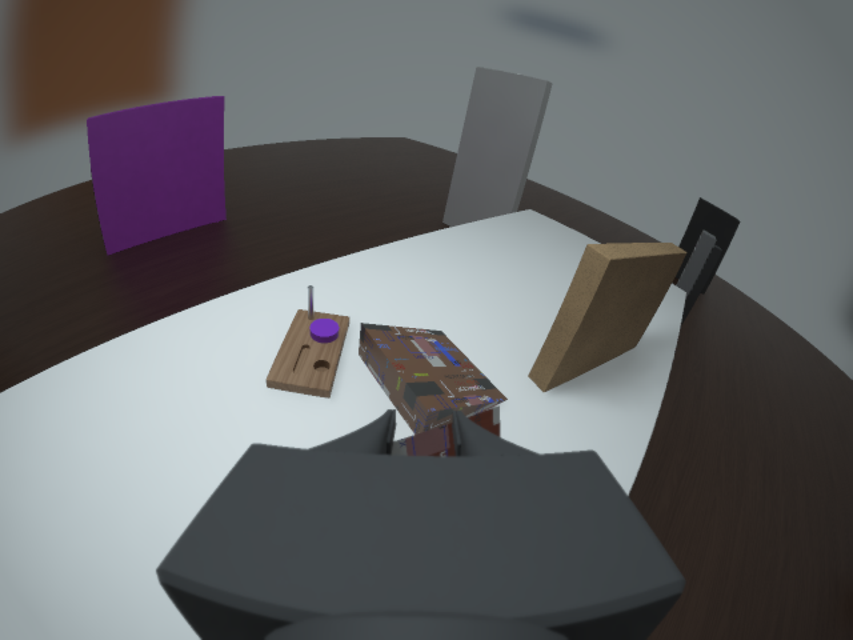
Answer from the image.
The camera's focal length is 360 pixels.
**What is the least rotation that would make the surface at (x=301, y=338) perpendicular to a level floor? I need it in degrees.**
Around 89°.

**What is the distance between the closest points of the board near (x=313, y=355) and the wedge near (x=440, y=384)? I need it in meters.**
Around 0.019 m.

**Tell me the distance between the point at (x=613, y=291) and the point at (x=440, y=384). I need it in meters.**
Around 0.200 m.

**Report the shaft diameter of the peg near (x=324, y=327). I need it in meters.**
Around 0.032 m.

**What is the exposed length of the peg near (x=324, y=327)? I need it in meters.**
Around 0.009 m.

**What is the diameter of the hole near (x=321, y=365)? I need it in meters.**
Around 0.017 m.

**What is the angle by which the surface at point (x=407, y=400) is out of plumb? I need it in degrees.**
Around 0°.

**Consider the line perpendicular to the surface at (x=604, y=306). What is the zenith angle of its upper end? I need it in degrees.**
Around 90°.

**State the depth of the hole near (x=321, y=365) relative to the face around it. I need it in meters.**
Around 0.011 m.

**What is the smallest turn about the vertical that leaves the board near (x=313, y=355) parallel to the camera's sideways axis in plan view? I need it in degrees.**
Around 90°.

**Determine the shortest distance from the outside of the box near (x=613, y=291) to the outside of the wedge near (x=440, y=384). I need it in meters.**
Around 0.047 m.

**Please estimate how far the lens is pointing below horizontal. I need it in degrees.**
Around 36°.

